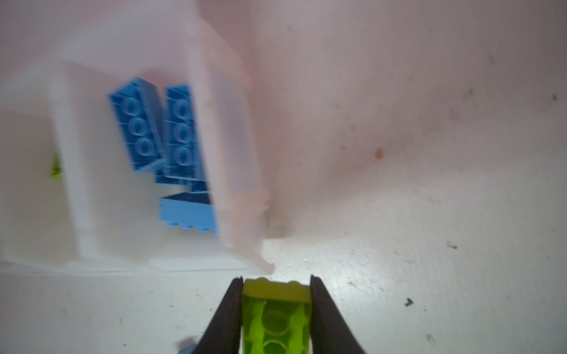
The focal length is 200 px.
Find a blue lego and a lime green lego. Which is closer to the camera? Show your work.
Blue lego: pixel (134, 100), depth ≈ 15.7 cm
Lime green lego: pixel (276, 304), depth ≈ 7.9 cm
Compare the depths: 7.9 < 15.7
Closer to the camera: lime green lego
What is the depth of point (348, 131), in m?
0.156
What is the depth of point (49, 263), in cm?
20.1
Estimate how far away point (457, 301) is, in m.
0.142
